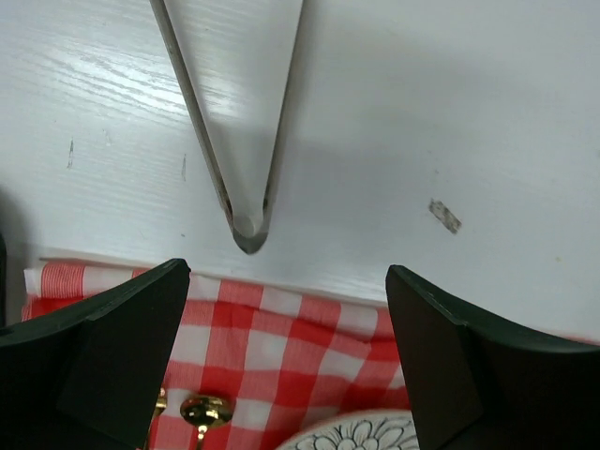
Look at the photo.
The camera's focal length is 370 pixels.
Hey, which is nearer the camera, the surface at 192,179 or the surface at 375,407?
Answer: the surface at 192,179
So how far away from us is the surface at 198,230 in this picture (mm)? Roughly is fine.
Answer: 236 mm
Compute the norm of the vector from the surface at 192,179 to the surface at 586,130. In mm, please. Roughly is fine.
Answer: 260 mm
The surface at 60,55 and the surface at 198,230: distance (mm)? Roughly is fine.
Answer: 120 mm
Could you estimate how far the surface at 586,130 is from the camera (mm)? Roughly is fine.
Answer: 243 mm
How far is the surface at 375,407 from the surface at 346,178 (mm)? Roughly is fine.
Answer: 184 mm
